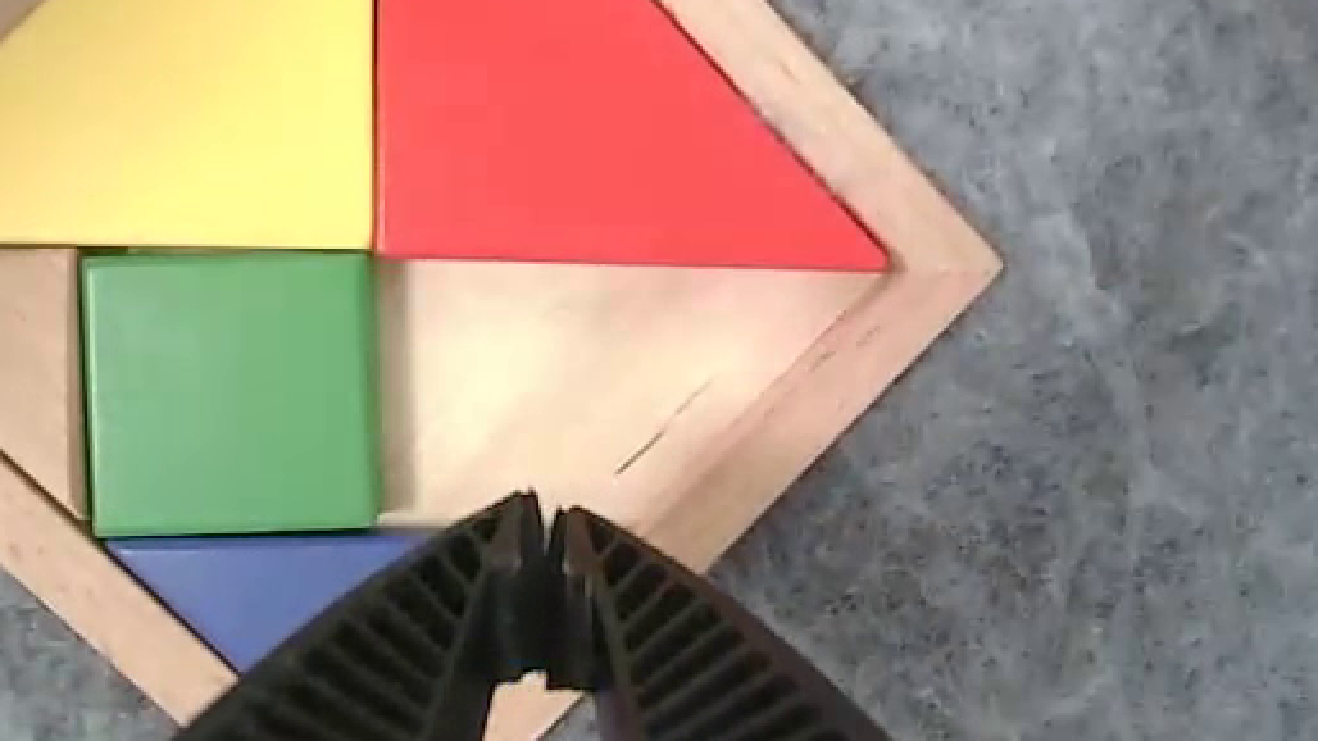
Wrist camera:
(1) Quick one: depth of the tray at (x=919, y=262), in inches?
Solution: I'd estimate 6.5 in.
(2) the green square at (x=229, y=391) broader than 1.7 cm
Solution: Yes.
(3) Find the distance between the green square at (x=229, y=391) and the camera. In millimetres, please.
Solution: Around 154 mm.
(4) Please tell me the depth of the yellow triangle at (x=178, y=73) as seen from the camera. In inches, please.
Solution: Roughly 5.9 in.
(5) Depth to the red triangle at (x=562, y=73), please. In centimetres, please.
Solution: 15.5 cm, roughly.
